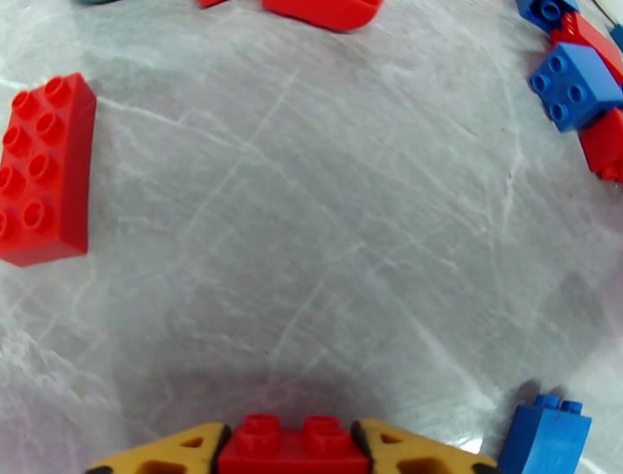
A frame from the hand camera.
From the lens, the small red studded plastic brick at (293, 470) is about 6 cm away.
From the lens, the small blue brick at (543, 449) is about 8 cm away.
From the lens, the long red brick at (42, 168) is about 9 cm away.
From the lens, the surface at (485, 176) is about 12 cm away.
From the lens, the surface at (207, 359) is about 10 cm away.
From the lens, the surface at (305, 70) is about 13 cm away.
